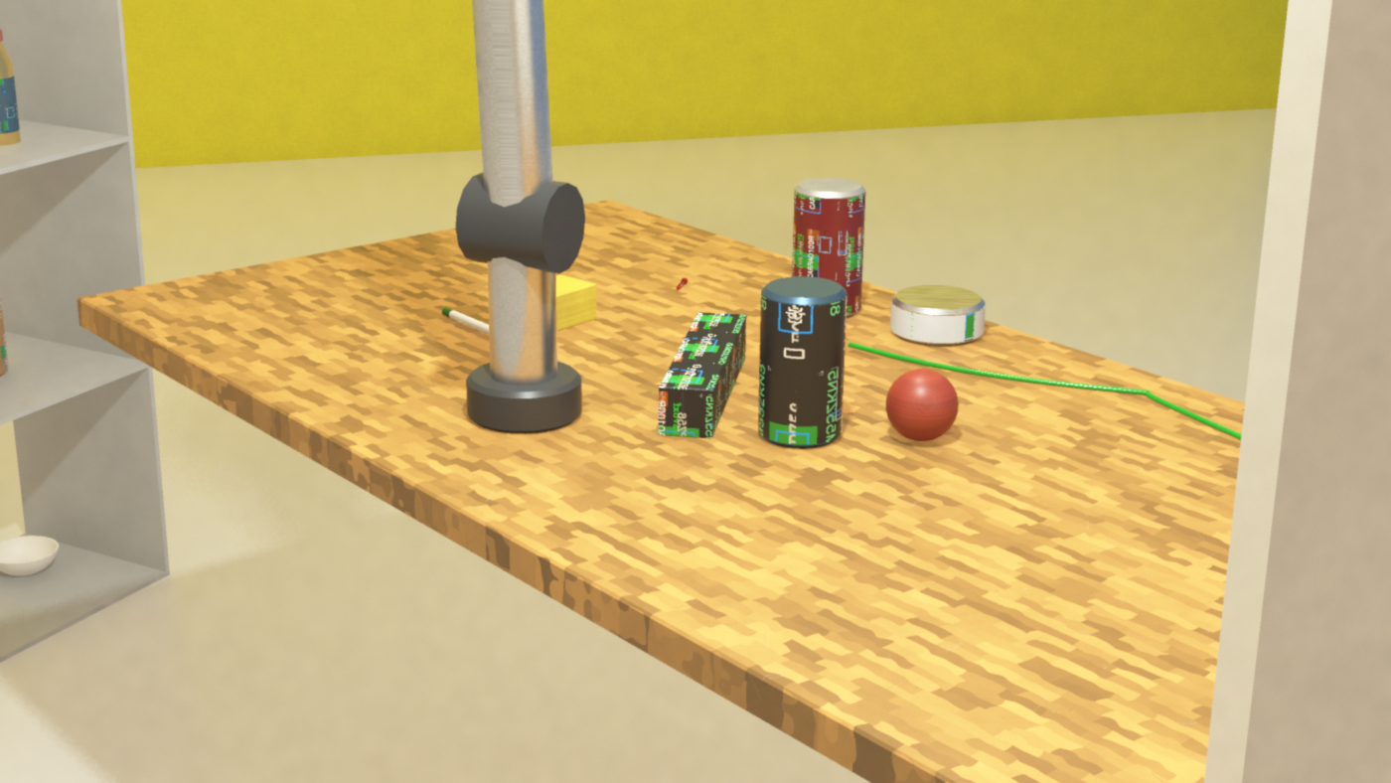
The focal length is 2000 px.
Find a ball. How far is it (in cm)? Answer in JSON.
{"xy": [922, 404], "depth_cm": 153.3}
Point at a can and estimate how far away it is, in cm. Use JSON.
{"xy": [831, 234], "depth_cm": 183.1}
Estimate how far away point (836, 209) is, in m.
1.824
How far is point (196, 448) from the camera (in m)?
3.234
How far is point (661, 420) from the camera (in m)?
1.568
